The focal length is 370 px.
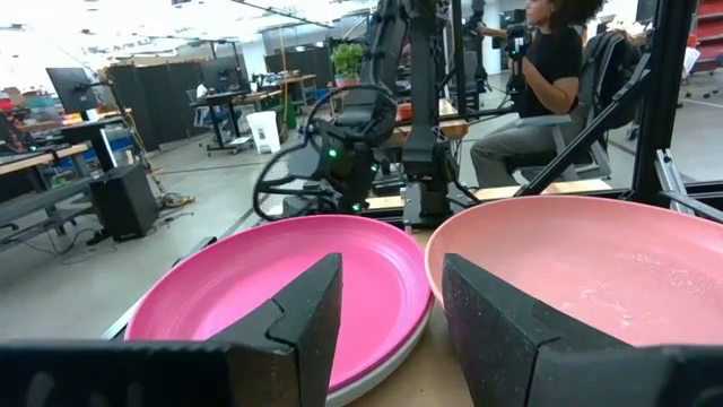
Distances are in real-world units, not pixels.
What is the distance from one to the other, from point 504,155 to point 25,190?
4222 mm

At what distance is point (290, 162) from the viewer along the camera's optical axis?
18.77 inches

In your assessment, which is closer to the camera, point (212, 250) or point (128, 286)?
point (212, 250)

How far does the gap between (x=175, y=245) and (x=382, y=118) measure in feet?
10.06

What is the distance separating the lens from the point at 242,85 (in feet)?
18.08

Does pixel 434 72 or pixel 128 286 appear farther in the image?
pixel 128 286

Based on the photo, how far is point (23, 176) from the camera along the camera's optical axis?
3.40 metres

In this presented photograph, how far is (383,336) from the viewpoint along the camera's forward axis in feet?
0.71

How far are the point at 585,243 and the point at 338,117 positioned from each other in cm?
35.0

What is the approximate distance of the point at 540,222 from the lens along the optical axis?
11.52 inches

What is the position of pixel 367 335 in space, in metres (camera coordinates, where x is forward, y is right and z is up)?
(0.221, 0.002, -0.078)

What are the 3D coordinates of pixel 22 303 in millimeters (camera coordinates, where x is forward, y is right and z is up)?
(2545, -2401, -682)

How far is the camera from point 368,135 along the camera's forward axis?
488mm

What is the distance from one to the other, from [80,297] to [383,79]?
2904mm

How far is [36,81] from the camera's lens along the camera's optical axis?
4.48 meters

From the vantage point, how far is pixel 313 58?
17.977 ft

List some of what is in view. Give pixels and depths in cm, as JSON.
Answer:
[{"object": "bright pink plate", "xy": [376, 283], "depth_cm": 26.9}, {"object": "person", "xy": [542, 78], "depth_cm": 153.4}]

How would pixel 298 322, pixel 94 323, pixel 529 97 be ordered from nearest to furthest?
pixel 298 322, pixel 529 97, pixel 94 323
